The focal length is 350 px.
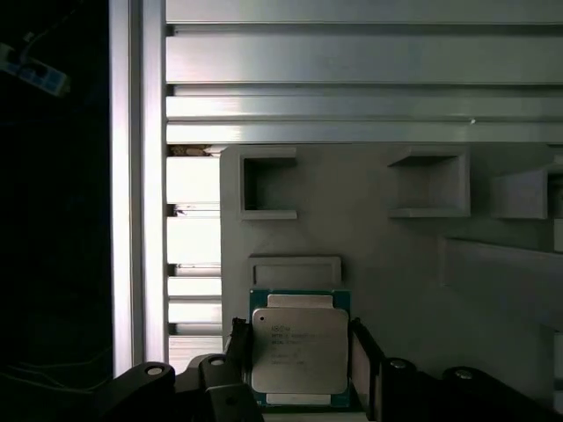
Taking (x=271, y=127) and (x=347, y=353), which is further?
(x=271, y=127)

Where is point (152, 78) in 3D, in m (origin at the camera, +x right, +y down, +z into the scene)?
(-0.084, -0.092, 0.230)

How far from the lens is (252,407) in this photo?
0.274ft

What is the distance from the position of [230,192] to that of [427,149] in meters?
0.12

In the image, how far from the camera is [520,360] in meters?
0.23

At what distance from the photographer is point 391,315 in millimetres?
226

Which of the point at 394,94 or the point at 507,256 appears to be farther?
the point at 394,94

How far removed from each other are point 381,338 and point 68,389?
1192mm

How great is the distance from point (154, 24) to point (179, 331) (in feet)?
0.68

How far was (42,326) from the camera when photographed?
105.4cm

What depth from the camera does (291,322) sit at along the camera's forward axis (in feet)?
0.50

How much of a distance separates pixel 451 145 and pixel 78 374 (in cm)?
122.5

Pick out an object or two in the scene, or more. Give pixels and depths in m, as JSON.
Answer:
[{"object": "slatted metal counter", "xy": [352, 61], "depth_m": 0.229}, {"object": "cpu", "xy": [300, 350], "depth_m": 0.153}, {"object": "grey holder plate", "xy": [396, 290], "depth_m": 0.225}]

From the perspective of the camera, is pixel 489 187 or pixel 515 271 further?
pixel 489 187

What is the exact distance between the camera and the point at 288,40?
0.23 meters

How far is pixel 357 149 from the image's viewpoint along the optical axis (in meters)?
0.23

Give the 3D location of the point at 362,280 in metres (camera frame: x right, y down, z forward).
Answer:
(0.054, 0.040, 0.225)

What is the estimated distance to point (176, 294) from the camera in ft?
0.77
